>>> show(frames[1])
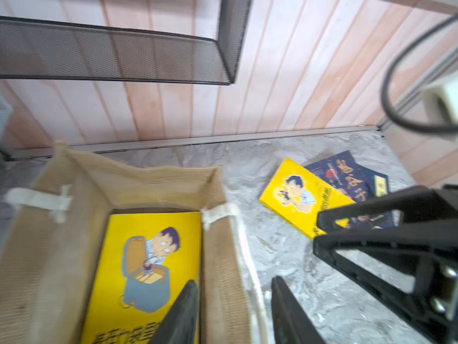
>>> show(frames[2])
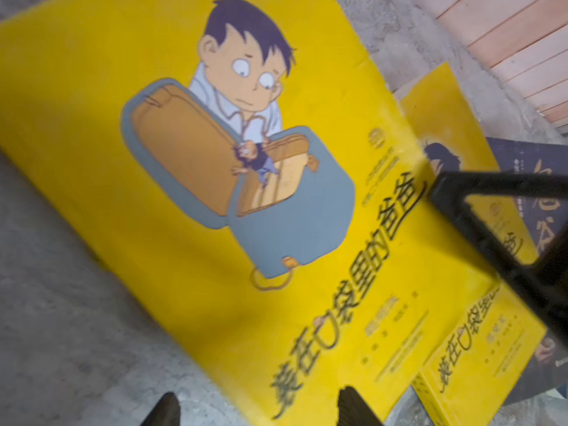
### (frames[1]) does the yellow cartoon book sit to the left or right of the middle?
right

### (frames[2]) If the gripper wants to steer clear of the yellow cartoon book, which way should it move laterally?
right

